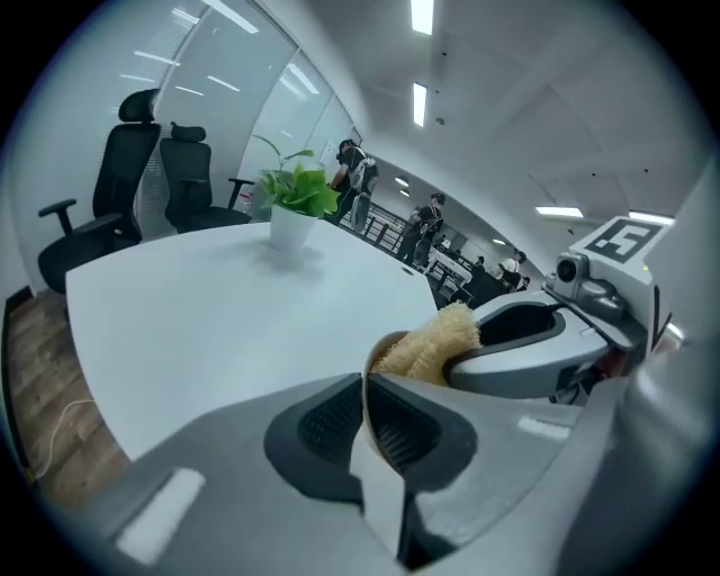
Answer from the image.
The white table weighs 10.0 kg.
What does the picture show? A wide-angle view of an office with a white table, a potted green plant, black chairs and people in the background, with gripper jaws and a rough tan object in the foreground.
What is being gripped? The jaws in front hold the rim of a thin, curved, pale object, and another gripper holds a rough tan object that looks like a loofah.
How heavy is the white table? The white table weighs 10.0 kg.
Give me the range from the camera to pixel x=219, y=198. ~1.41 m.
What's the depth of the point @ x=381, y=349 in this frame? ~0.14 m.
